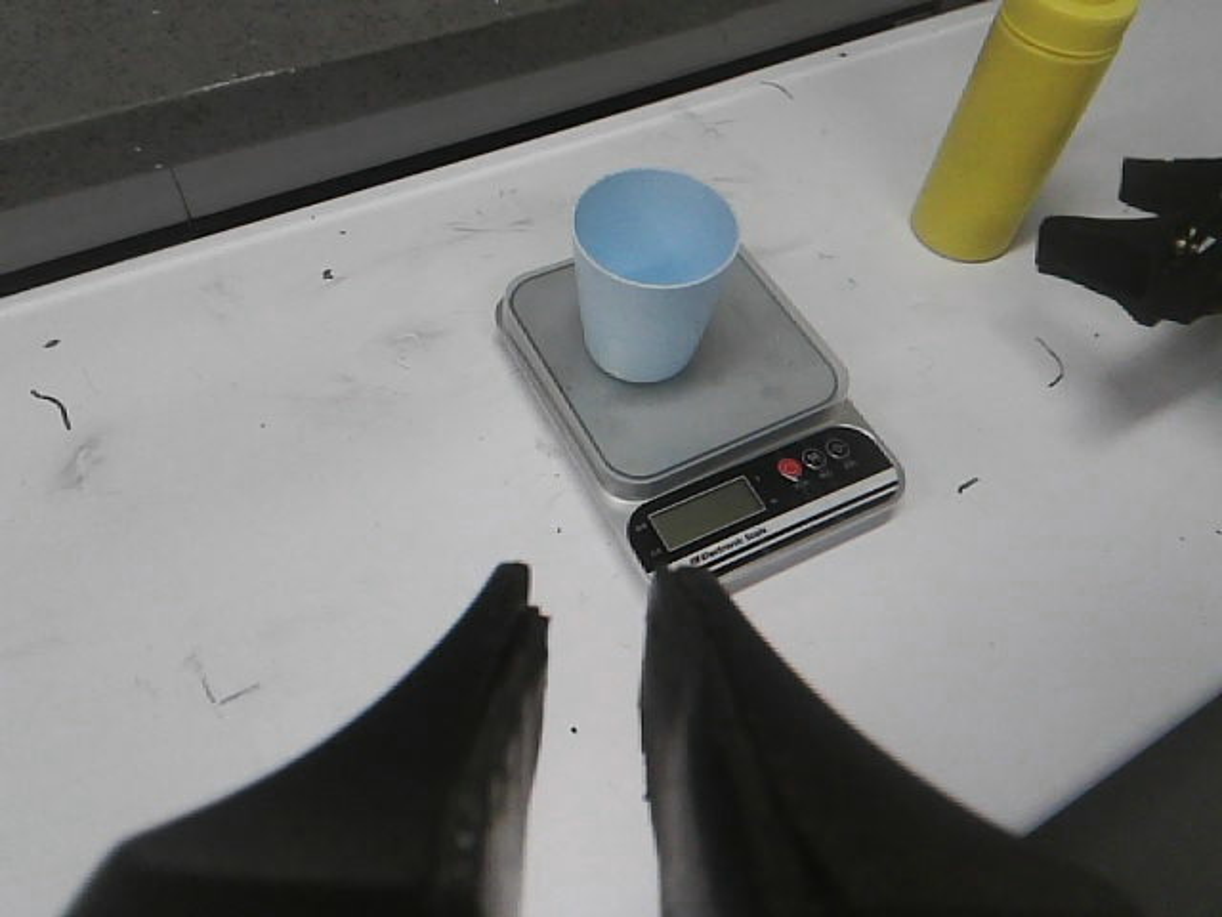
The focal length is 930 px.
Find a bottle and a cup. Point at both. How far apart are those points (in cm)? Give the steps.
Bottle: at (1051, 48), depth ≈ 46.1 cm
Cup: at (655, 234), depth ≈ 45.4 cm
Difference across the image ≈ 21.3 cm
Depth difference = 46.1 - 45.4 = 0.7 cm
Total distance = sqrt(difference across the image^2 + depth difference^2) = sqrt(21.3^2 + 0.7^2) = 21.3 cm
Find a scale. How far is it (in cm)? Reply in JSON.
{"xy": [736, 467], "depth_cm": 45.3}
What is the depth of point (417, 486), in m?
0.46
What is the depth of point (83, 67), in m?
0.49
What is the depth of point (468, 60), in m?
0.55
